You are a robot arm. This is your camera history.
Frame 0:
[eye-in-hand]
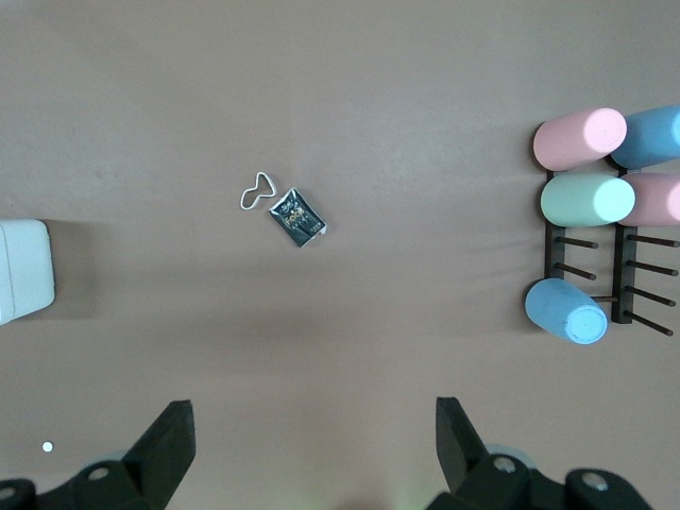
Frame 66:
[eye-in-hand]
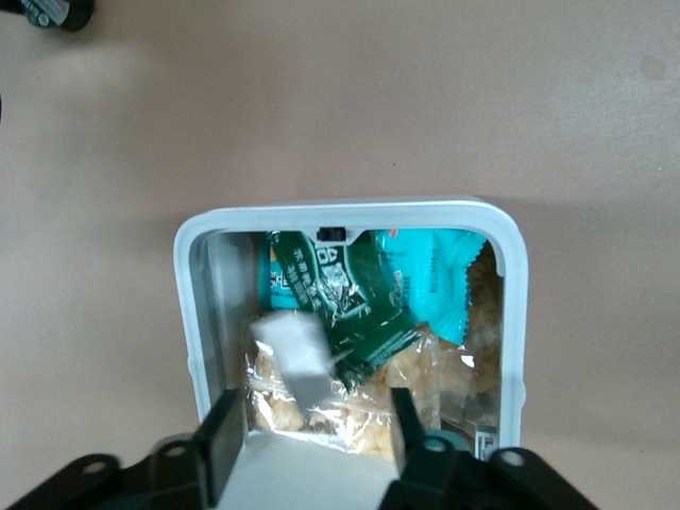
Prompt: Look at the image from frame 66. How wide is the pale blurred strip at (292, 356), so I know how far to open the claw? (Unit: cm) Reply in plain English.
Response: Best guess: 2.8 centimeters.

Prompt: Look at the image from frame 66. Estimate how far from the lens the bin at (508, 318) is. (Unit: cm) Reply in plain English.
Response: Depth: 15.5 centimeters.

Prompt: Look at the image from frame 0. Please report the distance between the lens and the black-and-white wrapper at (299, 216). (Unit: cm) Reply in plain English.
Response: Maybe 61.0 centimeters.

